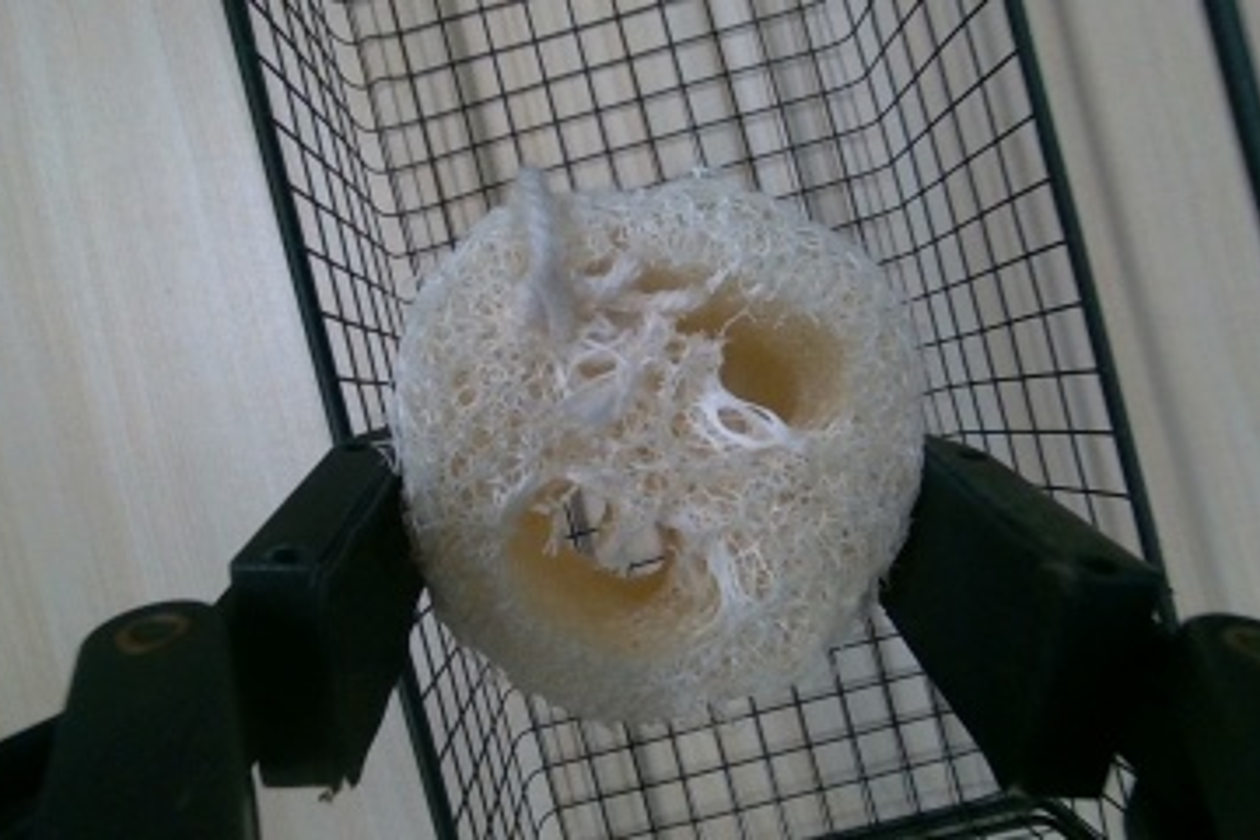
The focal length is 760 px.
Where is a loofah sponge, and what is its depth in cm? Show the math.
Location: (656, 411)
Edges: (646, 720), (666, 185)
Apparent span = √((666 − 646)² + (720 − 185)²) = 535 px
Actual span ≈ 5.0 cm
Depth = focal length × actual span ÷ apparent span = 760 × 5.0 ÷ 535 = 7.1 cm
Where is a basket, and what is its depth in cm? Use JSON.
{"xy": [859, 103], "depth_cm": 21.9}
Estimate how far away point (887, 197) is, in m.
0.219
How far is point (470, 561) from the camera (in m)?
0.071
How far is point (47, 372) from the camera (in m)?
0.231
